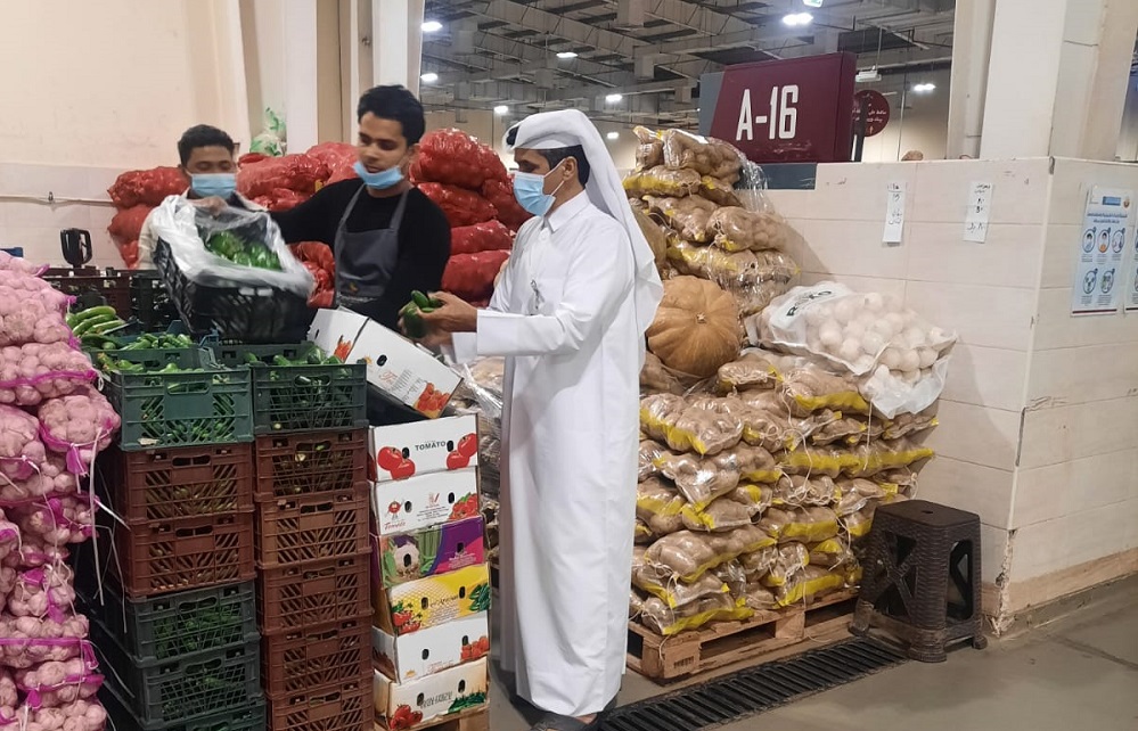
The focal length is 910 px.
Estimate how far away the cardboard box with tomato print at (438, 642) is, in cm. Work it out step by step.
Edge pixels: (374, 657), (489, 640)
Actual size ≈ 31.5 cm
Size in pixels = sqrt((489 - 374)^2 + (657 - 640)^2) = 116 px
Depth = focal length * actual size / size in pixels = 910 * 31.5 / 116 = 247.1 cm
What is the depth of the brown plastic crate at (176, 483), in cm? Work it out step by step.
Edge pixels: (100, 483), (253, 479)
Actual size ≈ 34.5 cm
Size in pixels = sqrt((253 - 100)^2 + (483 - 479)^2) = 153 px
Depth = focal length * actual size / size in pixels = 910 * 34.5 / 153 = 205.2 cm
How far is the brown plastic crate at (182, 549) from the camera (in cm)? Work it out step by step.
Edge pixels: (109, 565), (255, 549)
Actual size ≈ 33.4 cm
Size in pixels = sqrt((255 - 109)^2 + (565 - 549)^2) = 147 px
Depth = focal length * actual size / size in pixels = 910 * 33.4 / 147 = 206.8 cm
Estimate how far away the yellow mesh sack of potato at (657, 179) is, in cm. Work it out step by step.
Edge pixels: (622, 181), (701, 180)
Actual size ≈ 35.3 cm
Size in pixels = sqrt((701 - 622)^2 + (181 - 180)^2) = 79 px
Depth = focal length * actual size / size in pixels = 910 * 35.3 / 79 = 406.6 cm
